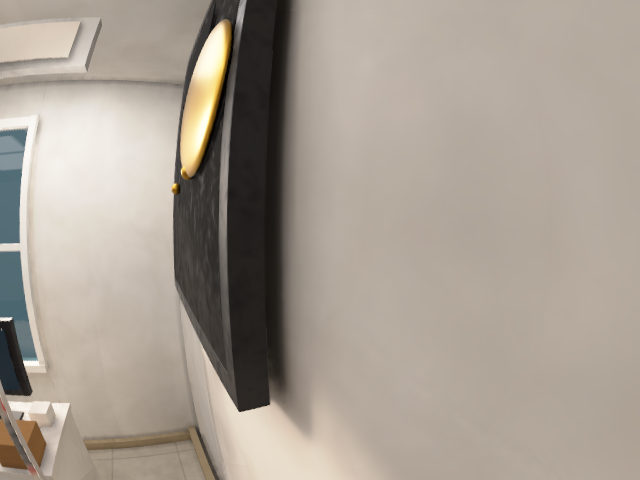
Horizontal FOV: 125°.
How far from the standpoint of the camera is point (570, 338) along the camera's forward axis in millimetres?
118

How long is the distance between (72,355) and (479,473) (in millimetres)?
2521

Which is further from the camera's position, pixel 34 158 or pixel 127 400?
pixel 127 400

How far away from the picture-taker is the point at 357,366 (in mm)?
285

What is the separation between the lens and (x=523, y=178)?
146mm

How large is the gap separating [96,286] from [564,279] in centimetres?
235.3

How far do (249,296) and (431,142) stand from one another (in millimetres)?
308

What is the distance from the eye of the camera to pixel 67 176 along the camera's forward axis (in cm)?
149.9

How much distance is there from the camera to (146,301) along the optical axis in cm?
187.9

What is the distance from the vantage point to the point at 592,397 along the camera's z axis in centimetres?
9.9

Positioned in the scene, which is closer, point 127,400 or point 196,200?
point 196,200

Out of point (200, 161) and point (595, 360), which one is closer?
point (595, 360)

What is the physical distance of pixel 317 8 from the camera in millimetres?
334

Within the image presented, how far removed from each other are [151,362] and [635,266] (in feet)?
8.260

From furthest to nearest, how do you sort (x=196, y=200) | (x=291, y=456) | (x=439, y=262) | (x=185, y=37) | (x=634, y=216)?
(x=185, y=37) → (x=196, y=200) → (x=291, y=456) → (x=439, y=262) → (x=634, y=216)

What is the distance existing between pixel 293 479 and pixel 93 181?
2149 mm

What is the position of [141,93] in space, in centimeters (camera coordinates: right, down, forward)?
(-135.9, -111.5, 174.3)

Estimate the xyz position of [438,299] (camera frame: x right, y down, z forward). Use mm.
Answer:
(89, 45, 204)

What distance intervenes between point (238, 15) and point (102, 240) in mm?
1954

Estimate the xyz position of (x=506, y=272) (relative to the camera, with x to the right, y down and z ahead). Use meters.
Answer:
(0.118, 0.021, 0.158)

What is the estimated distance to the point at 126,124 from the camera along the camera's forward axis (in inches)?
67.46

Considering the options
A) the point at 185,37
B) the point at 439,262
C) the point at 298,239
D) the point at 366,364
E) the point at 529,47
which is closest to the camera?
the point at 529,47

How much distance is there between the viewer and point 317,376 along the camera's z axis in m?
0.353
